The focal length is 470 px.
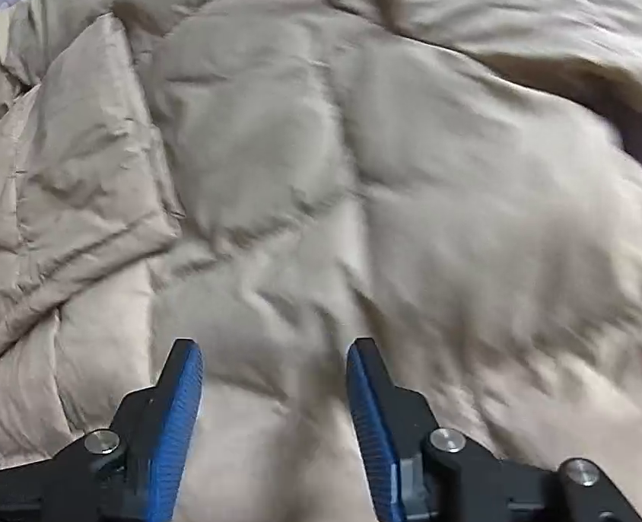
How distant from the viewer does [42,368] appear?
19.8 cm

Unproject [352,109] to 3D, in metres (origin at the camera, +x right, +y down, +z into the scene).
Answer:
(0.012, -0.054, 0.162)

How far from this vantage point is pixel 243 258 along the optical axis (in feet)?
0.557

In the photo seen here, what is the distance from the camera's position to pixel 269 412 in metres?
0.154

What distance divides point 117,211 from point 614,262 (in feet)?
0.639

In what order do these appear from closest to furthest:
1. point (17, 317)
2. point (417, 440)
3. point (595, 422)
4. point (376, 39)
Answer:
point (417, 440) < point (595, 422) < point (376, 39) < point (17, 317)

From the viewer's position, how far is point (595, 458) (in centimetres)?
11.6

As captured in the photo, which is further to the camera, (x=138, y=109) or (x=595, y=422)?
(x=138, y=109)

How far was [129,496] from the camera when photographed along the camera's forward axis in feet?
0.220

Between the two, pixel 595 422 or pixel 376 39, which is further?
pixel 376 39

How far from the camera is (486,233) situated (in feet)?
0.440

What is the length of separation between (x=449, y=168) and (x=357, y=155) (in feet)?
0.107

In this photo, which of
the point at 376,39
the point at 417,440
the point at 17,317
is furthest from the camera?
the point at 17,317

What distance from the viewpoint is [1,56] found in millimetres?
240

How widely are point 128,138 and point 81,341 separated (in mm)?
97

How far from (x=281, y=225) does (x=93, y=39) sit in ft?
0.513

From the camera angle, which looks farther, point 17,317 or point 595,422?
point 17,317

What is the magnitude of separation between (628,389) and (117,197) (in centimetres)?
21.3

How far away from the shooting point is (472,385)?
134 mm

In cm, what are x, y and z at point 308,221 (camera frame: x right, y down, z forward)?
(-0.4, -1.4, 16.1)

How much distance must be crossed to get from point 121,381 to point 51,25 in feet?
0.700

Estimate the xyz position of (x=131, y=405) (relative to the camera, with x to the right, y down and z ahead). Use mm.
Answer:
(-39, 31, 90)

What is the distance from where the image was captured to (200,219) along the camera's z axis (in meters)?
0.183
